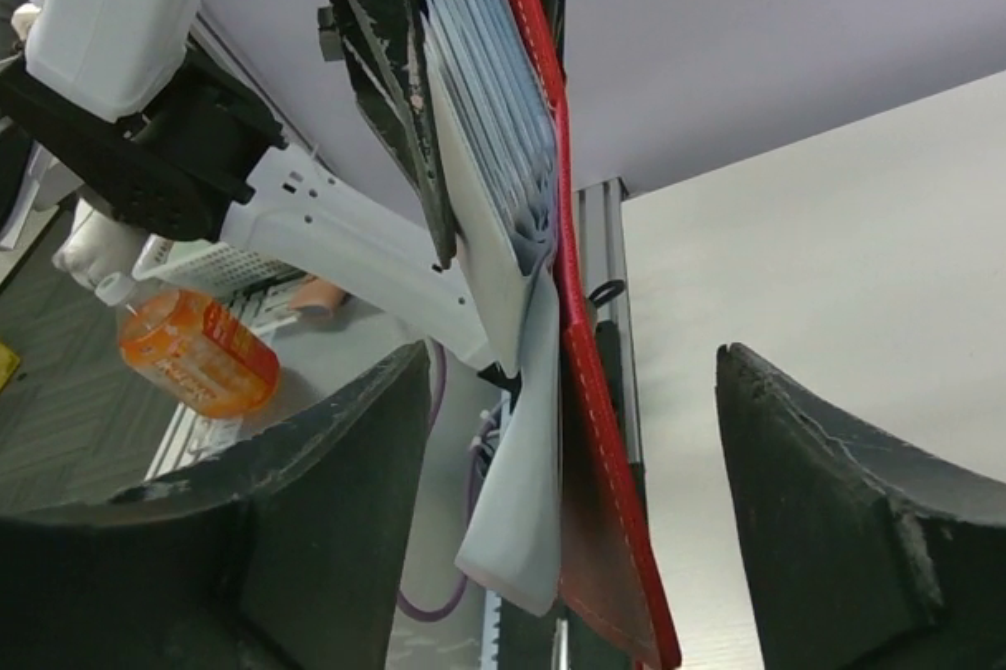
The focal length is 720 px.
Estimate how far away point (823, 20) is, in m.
0.68
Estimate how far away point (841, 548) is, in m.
0.08
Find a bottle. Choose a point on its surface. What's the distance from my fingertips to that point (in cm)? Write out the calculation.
Where the fingertips would meet: at (571, 356), depth ≈ 15.0 cm
Bottle: at (189, 346), depth ≈ 71.7 cm
Ahead = object depth − fingertip depth = 71.7 − 15.0 = 56.7 cm
Right of the fingertips ≈ -39.1 cm
Down from the fingertips ≈ 5.5 cm
Distance = √(ahead² + right² + down²) = √(56.7² + (-39.1)² + 5.5²) = 69.1 cm
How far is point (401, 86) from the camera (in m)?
0.18
